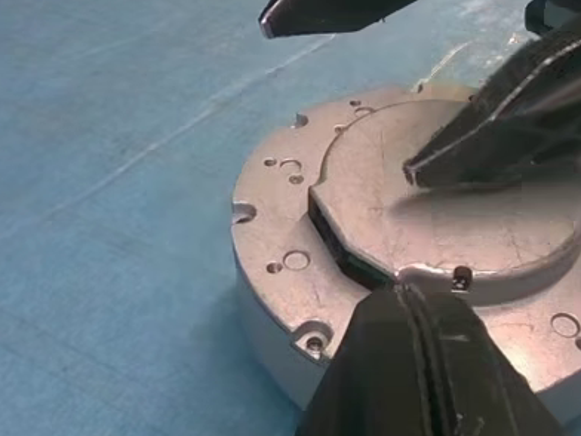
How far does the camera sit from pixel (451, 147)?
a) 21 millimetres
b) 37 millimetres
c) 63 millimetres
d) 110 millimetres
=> d)
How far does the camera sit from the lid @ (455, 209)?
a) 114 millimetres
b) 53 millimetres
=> a)
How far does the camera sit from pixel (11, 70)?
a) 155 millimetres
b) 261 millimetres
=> b)
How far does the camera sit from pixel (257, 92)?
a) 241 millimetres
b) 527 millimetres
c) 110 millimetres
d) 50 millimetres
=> a)
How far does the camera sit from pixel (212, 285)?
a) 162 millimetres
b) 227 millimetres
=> a)
